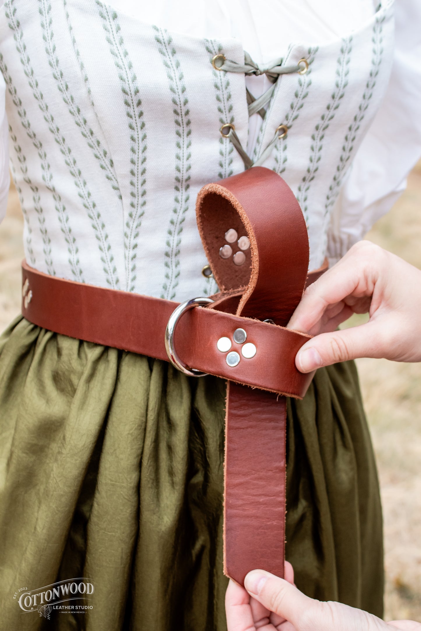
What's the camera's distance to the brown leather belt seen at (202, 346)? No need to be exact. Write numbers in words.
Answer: Sixteen inches.
